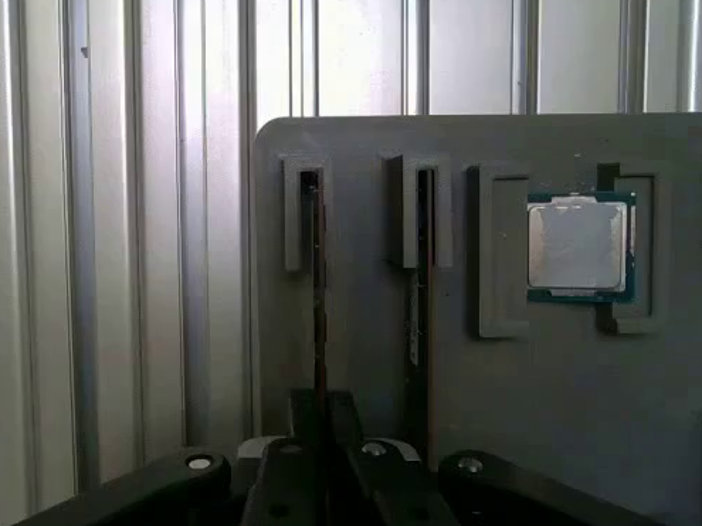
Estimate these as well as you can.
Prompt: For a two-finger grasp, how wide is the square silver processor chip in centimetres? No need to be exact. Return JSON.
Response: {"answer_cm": 3}

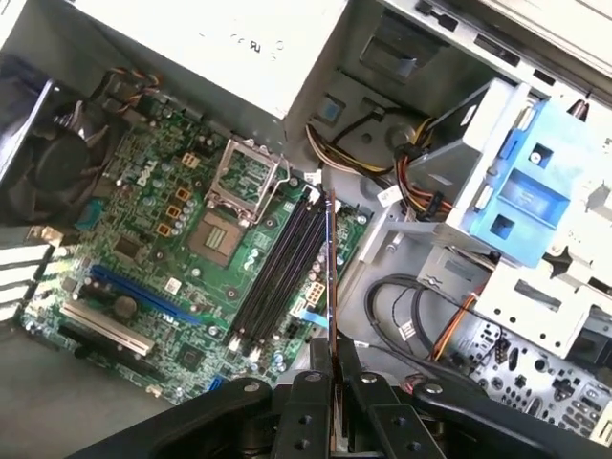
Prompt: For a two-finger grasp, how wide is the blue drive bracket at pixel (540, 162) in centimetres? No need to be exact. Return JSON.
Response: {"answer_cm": 4}

